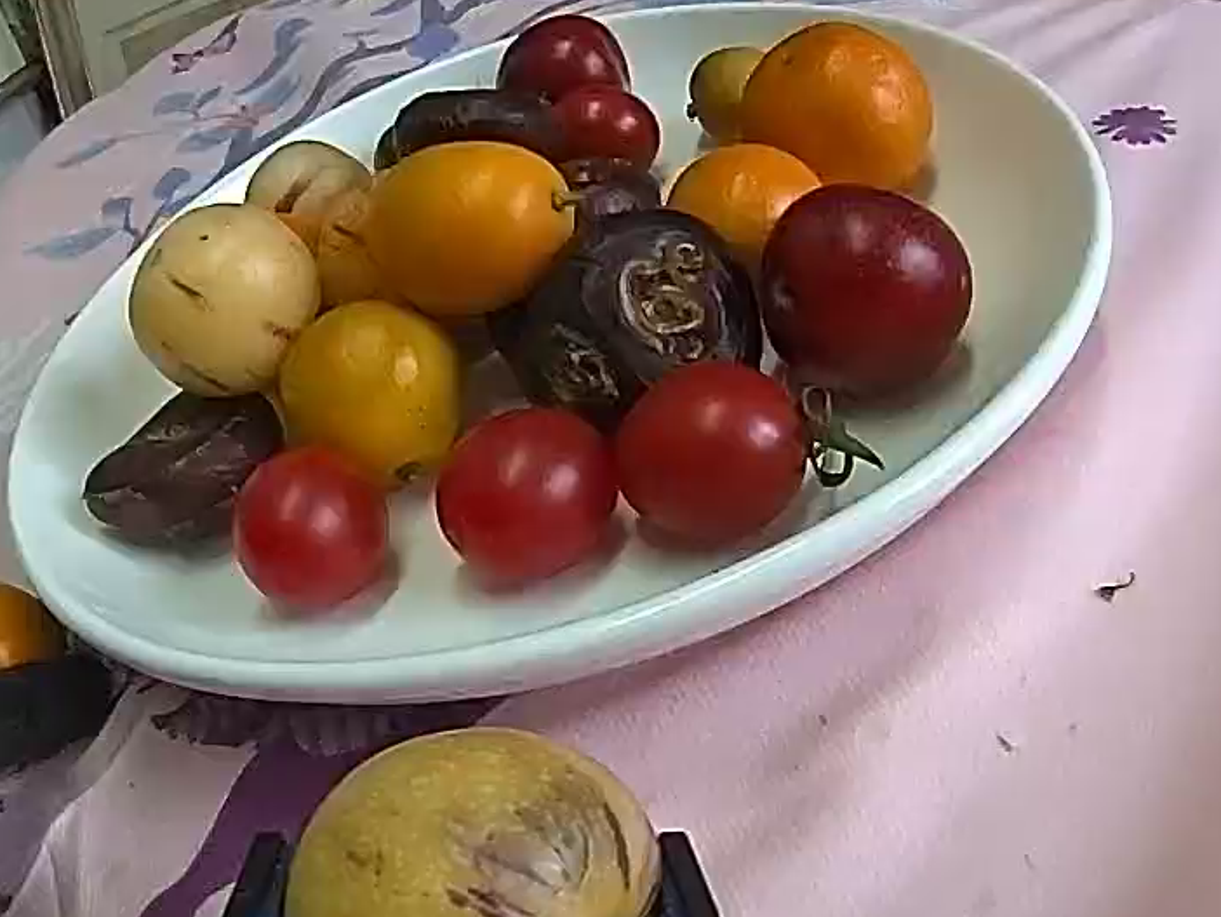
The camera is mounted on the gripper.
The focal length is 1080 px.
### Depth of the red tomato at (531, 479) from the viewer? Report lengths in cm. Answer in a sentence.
In this image, the depth of the red tomato at (531, 479) is roughly 17.5cm.

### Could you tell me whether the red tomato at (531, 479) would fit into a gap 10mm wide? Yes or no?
no

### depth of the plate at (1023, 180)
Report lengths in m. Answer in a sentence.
The plate at (1023, 180) is at a depth of 0.194m.

